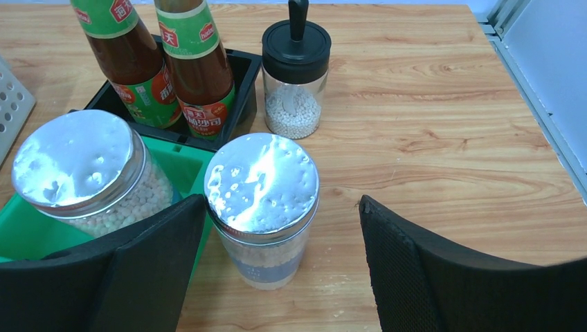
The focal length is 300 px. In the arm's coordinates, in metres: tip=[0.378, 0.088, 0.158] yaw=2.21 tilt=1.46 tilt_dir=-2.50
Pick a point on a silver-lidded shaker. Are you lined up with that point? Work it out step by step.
Silver-lidded shaker: pixel (91, 179)
Going straight down, the gripper lands at: (278, 203)
Error right in the image ~ -0.088 m
Error up in the image ~ 0.004 m
Image right, in the arm's axes = (cos(yaw), sin(yaw)) = (cos(2.21), sin(2.21)) = (-0.597, 0.803)
Image up, in the arm's axes = (-sin(yaw), cos(yaw)) = (-0.803, -0.597)
Move = error right * image right + error up * image up = -0.088 * (-0.597, 0.803) + 0.004 * (-0.803, -0.597) = (0.049, -0.073) m
New position = tip + move = (0.378, 0.088) + (0.049, -0.073) = (0.427, 0.015) m
Length of the move = sqrt(0.049**2 + (-0.073)**2) = 0.088 m
Lined up (within 0.02 m)? 0.088 >= 0.02, so no
